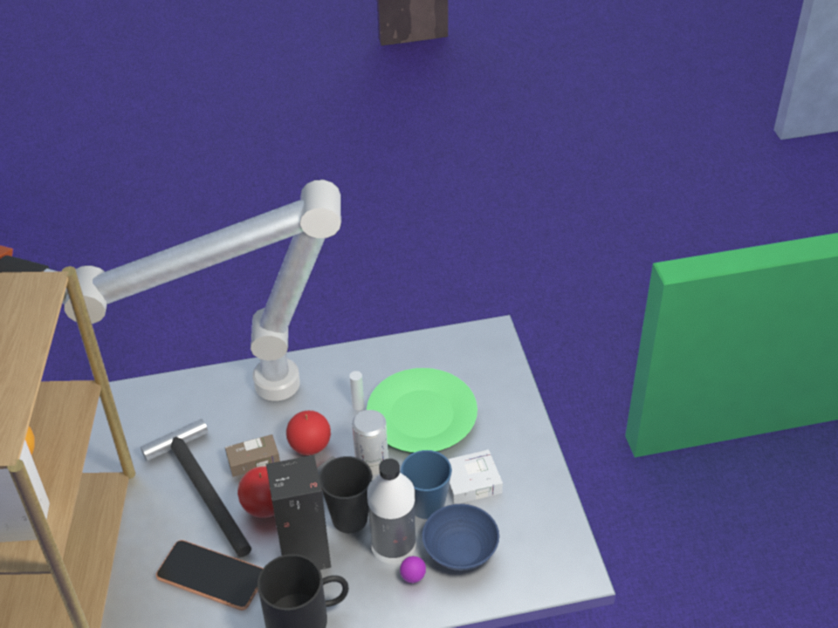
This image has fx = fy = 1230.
**What's nearer the camera in this picture, the phone near (210, 575) or the spot at pixel (758, 26)?**
the phone near (210, 575)

**Please compute the straight-line distance between the spot at pixel (758, 26) and the phone near (210, 575).**
3.49 m

**Please determine how far apart the cylinder near (357, 390) and the box near (251, 454) are.**
0.21 m

